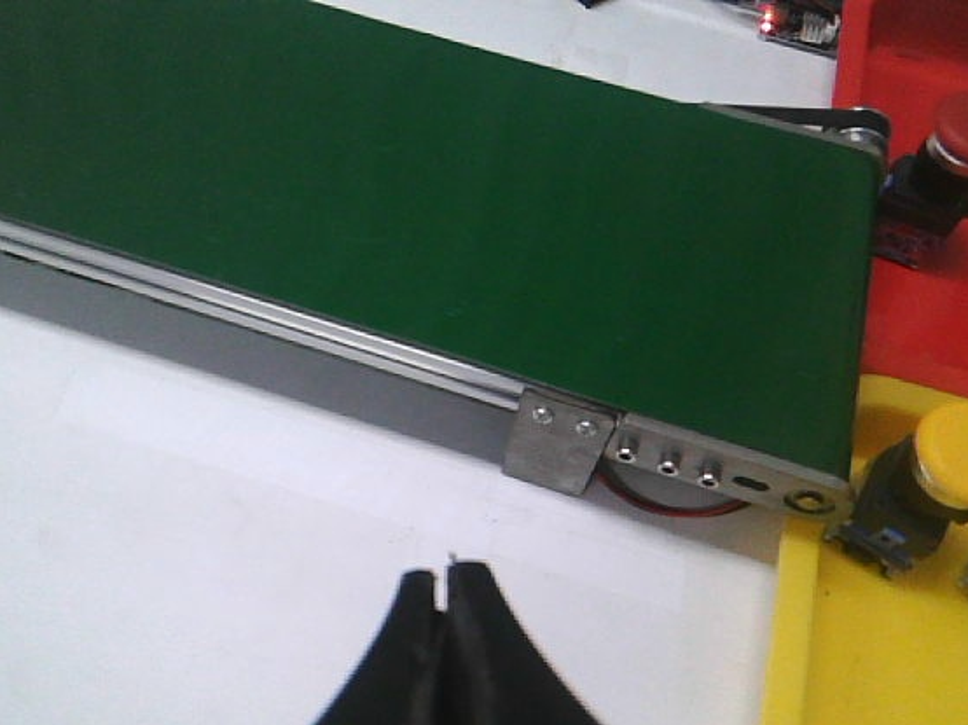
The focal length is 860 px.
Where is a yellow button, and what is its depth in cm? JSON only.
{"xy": [958, 441], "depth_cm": 28.1}
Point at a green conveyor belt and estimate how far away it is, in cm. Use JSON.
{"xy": [612, 245], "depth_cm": 32.0}
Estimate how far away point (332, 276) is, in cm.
30.7
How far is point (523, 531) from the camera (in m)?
0.341
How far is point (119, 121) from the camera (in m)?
0.336
